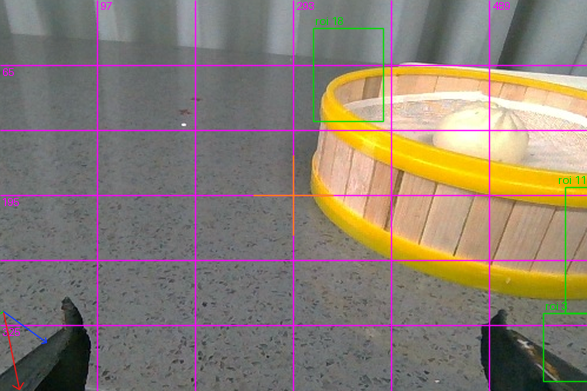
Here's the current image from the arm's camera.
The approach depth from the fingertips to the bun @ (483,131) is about 21.1 cm.
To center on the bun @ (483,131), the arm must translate right.
